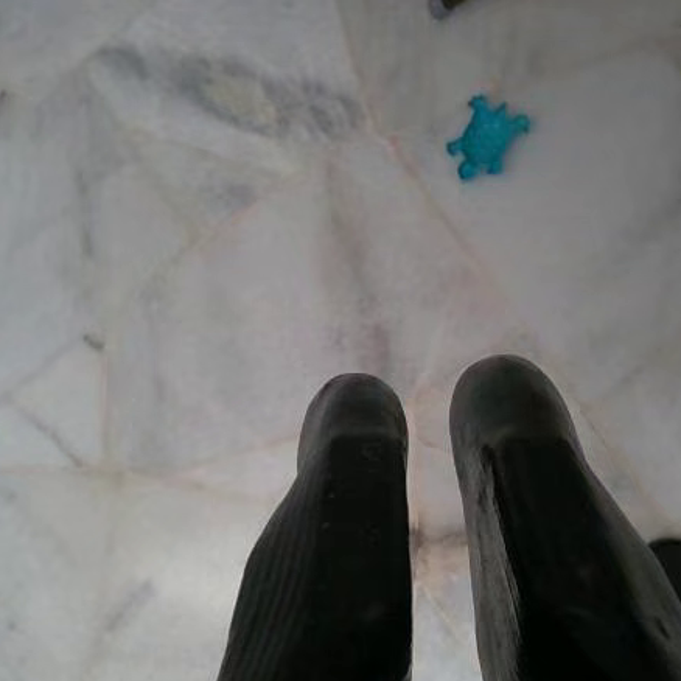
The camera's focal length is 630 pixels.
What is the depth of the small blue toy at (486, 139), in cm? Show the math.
Real size: about 8.9 cm
Edges: (465, 179), (505, 105)
Size in pixels = sqrt((505 - 465)^2 + (179 - 105)^2) = 84 px
Depth = focal length * real size / size in pixels = 630 * 8.9 / 84 = 66.8 cm
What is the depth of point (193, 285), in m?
0.761
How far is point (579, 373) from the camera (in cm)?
64.9
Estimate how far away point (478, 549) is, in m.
0.073
